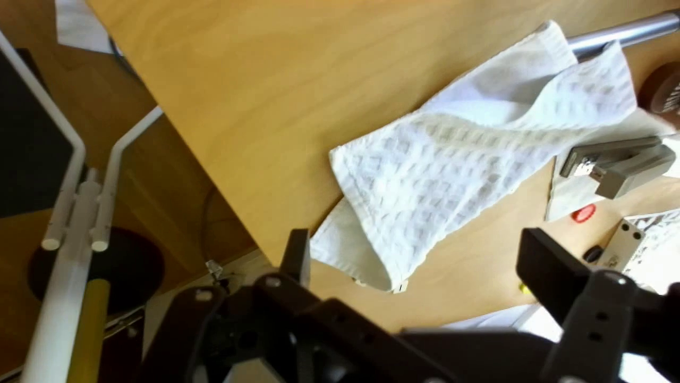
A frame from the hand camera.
the smooth wood-grained bench at pixel (x=255, y=107) distance from lens: 11 inches
the surface at (x=517, y=344) z-depth: 4 inches
direct distance the surface at (x=639, y=237)–the surface at (x=127, y=71): 44 inches
the white waffle-weave towel at pixel (x=425, y=175) z-depth: 15 inches
